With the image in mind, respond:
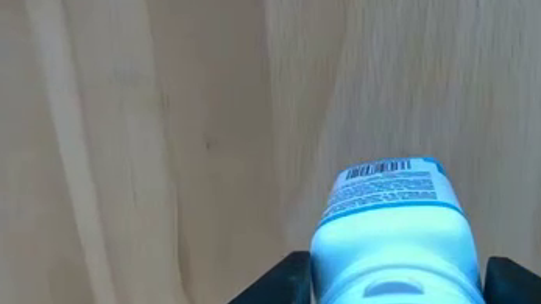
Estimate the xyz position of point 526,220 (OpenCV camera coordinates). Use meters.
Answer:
(0.088, 0.023, 0.160)

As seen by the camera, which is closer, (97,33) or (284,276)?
(284,276)

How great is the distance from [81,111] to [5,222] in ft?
0.222

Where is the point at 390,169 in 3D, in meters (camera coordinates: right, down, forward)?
(0.033, 0.005, 0.135)

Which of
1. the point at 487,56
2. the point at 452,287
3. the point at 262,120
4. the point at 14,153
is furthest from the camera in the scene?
the point at 14,153

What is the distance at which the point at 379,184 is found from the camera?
0.125m

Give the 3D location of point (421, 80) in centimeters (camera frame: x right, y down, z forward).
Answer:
(4.7, -2.3, 15.4)

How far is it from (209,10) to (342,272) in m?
0.135

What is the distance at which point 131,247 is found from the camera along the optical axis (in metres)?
0.243

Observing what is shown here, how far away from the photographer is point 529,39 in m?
0.145

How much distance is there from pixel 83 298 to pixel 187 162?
0.091 m

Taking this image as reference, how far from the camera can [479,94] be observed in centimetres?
15.2

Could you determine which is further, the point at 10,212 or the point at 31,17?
the point at 10,212

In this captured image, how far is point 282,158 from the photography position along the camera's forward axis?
0.556ft

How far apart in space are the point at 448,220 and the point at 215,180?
137 millimetres

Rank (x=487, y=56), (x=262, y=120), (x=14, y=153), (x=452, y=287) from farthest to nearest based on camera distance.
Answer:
(x=14, y=153) > (x=262, y=120) > (x=487, y=56) > (x=452, y=287)

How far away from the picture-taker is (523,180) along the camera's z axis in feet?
0.514

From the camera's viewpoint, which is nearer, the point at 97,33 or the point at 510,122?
the point at 510,122

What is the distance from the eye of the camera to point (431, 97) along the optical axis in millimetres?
155

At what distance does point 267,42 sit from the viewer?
6.31 inches

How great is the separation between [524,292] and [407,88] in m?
0.091

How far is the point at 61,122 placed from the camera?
0.757ft
